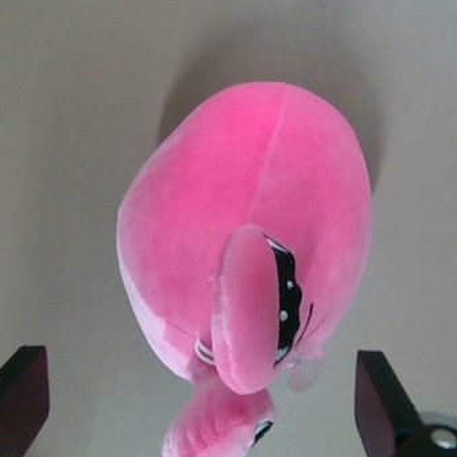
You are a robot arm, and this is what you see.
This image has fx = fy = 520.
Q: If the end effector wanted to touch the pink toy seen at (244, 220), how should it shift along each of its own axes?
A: 1.4 cm to the right; 4.0 cm up; 7.6 cm forward
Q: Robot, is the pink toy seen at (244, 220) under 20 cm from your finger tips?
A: Yes
